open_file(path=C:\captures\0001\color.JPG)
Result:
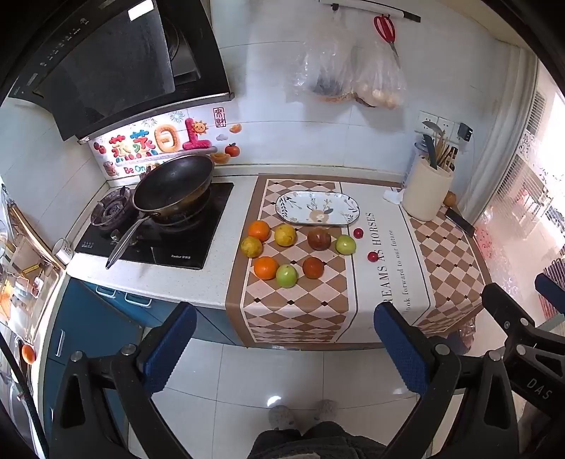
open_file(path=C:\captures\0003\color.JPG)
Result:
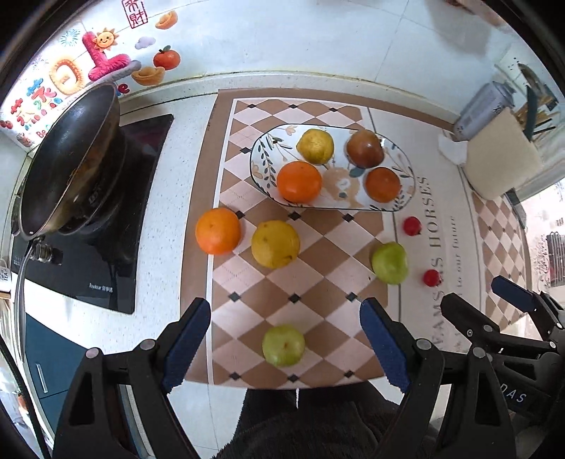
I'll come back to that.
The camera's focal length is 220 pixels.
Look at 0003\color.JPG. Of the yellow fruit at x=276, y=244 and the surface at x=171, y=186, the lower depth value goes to the yellow fruit at x=276, y=244.
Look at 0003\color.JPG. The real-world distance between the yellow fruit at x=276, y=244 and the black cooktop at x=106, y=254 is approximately 313 mm.
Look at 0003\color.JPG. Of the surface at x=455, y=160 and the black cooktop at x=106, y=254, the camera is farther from the surface at x=455, y=160.
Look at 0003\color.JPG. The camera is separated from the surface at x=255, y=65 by 337 mm.
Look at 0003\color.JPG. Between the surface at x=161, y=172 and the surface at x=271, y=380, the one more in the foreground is the surface at x=271, y=380.
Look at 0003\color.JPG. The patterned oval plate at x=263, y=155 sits 329 mm from the camera.
